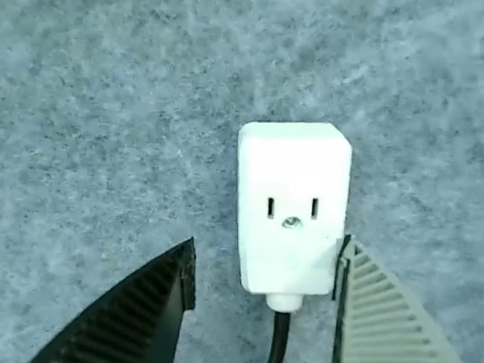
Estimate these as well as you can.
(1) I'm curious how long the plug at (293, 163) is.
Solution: Around 2.2 inches, longest side.
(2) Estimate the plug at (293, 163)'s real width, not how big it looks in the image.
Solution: The plug at (293, 163): about 1.1 inches.
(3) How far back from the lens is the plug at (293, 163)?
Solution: Roughly 4.4 inches.
